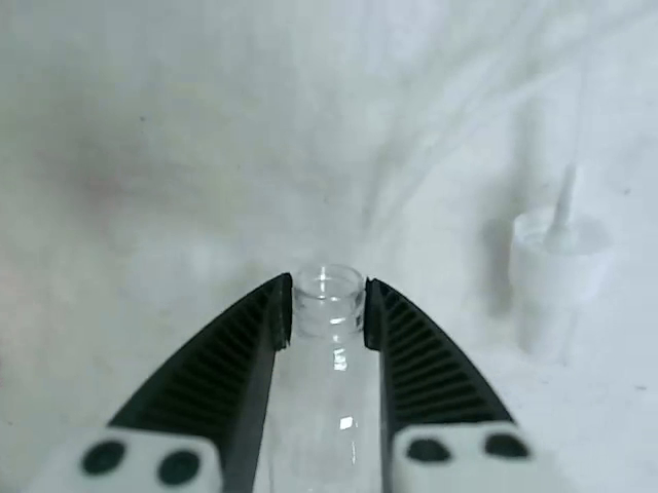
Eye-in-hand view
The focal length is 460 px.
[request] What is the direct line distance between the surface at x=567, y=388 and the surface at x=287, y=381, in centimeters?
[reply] 9.6 cm
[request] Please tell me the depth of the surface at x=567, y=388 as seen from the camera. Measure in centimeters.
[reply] 15.9 cm
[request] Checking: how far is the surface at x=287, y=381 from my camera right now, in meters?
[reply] 0.164 m
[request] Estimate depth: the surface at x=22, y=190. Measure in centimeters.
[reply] 13.8 cm
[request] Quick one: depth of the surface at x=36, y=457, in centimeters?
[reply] 18.5 cm
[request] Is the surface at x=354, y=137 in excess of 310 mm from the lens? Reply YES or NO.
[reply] NO
